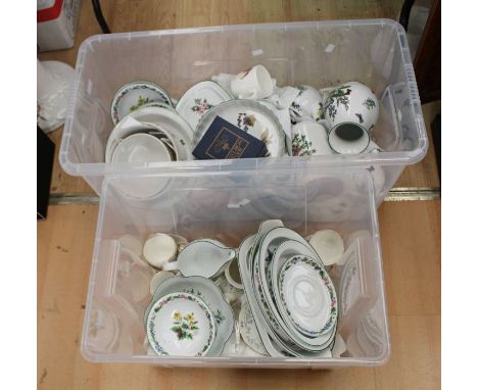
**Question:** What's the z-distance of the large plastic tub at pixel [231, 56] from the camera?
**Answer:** Approx. 1619 mm.

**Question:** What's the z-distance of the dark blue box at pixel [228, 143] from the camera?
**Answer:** Approx. 1454 mm.

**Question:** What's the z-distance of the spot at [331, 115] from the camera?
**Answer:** Approx. 1504 mm.

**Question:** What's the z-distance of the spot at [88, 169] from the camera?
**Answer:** Approx. 1380 mm.

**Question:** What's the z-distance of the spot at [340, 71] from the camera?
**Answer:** Approx. 1636 mm.

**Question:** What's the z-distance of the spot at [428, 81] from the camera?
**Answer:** Approx. 1607 mm.

